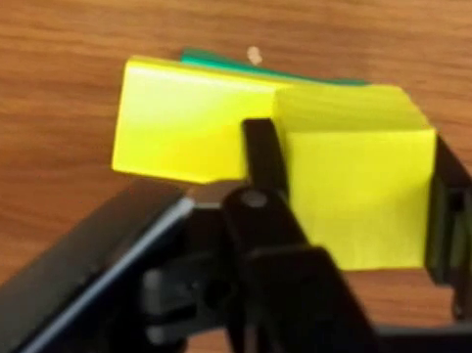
The yellow block at [355, 131] width? approx. 0.029 m
Let me know the depth of the yellow block at [355, 131]. approx. 0.145 m
